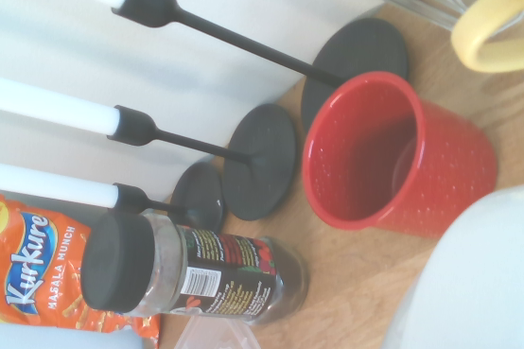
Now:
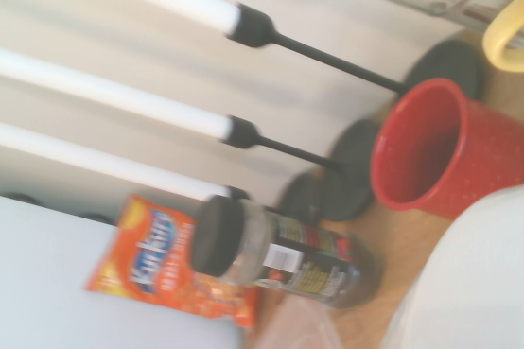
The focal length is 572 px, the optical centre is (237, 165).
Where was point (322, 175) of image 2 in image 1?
[226, 166]
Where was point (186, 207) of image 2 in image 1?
[69, 208]
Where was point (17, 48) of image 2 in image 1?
out of view
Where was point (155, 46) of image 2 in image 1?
[18, 24]
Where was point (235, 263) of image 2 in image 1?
[146, 296]
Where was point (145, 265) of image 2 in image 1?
[24, 281]
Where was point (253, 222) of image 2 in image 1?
[165, 244]
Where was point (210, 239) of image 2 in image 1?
[115, 272]
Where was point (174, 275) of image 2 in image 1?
[61, 290]
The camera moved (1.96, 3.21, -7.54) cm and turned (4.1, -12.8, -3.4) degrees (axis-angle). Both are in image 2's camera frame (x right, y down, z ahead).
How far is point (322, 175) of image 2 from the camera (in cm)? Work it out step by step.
In image 1: (226, 166)
Lens distortion: small
Corrected for the turn = (226, 166) rotated by (-4.1, 12.8, 3.4) degrees = (354, 211)
Parallax in y = 211 − 175 = 36 px
Pixels from centre = 211 − 165 = 46 px
Depth = (focal length × move down − pixels from centre × move ahead) / parallax = (572 × 3.21 − 46 × (-7.54)) / 36 = (1836.12 − (-346.84)) / 36 = 2182.96 / 36 = 60.6 cm
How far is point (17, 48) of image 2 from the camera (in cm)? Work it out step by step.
In image 1: out of view, so can't triangulate
Estimated depth ≈ 57.7 cm
